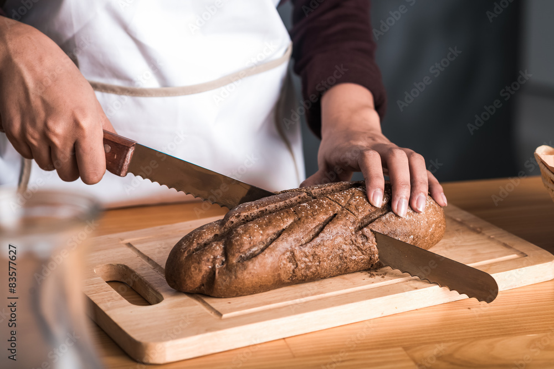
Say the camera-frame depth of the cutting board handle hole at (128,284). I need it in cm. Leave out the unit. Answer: 46.9
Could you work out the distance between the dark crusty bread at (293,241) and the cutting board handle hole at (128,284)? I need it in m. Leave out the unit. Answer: 0.114
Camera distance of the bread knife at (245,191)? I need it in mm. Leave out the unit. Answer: 484
